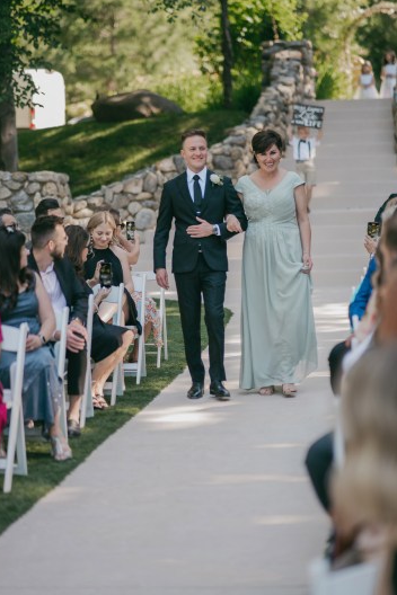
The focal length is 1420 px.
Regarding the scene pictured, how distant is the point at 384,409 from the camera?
3.07m

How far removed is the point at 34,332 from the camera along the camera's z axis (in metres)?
8.64

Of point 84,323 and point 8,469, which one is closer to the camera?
point 8,469

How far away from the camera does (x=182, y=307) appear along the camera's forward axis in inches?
418

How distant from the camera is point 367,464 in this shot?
310 cm

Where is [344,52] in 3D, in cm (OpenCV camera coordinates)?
(377, -634, 3667)

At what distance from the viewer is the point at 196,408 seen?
1026cm

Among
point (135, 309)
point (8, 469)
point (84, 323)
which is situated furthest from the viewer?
point (135, 309)

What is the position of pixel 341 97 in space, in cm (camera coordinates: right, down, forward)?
(334, -468, 3320)

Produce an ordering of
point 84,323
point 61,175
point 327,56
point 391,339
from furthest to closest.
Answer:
point 327,56 > point 61,175 > point 84,323 > point 391,339

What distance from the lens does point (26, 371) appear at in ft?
27.3

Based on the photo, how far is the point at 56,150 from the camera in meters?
27.3

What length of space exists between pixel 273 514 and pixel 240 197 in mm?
4003

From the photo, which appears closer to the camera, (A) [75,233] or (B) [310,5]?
(A) [75,233]

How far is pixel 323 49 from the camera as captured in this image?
4224 centimetres

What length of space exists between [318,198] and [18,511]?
17.5 metres

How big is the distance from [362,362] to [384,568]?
475 millimetres

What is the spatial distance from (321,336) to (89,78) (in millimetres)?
32082

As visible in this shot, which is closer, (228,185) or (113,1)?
(228,185)

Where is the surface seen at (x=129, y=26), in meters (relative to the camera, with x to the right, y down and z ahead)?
(-2.10, -8.21, 42.97)

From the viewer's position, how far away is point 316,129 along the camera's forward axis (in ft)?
74.9

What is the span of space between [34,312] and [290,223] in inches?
108

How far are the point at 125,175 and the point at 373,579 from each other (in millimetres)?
22501
